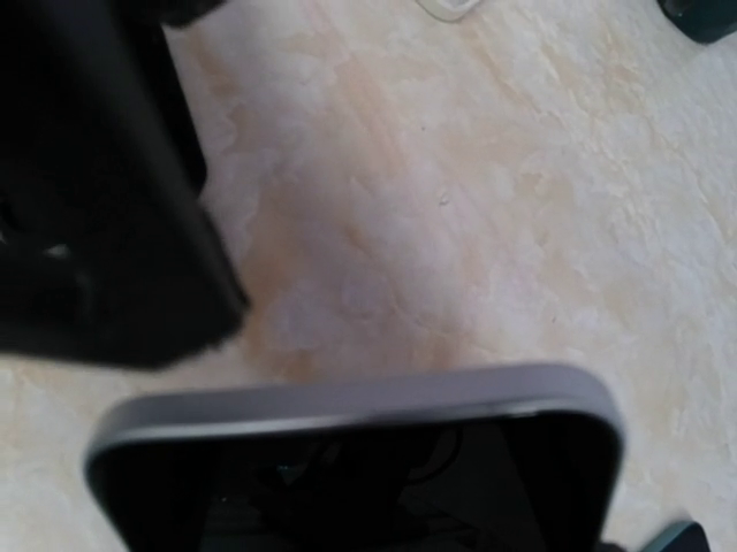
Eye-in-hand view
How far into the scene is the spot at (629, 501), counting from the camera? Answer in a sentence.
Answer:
In camera coordinates, the spot at (629, 501) has a depth of 0.252 m.
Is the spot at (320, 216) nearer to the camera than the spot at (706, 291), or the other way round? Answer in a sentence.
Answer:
Between the spot at (706, 291) and the spot at (320, 216), the one more in the foreground is the spot at (320, 216).
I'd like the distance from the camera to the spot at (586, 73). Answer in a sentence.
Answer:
Seen from the camera, the spot at (586, 73) lies at a depth of 0.326 m.
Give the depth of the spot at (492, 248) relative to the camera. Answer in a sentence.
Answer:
The distance between the lens and the spot at (492, 248) is 0.258 m.
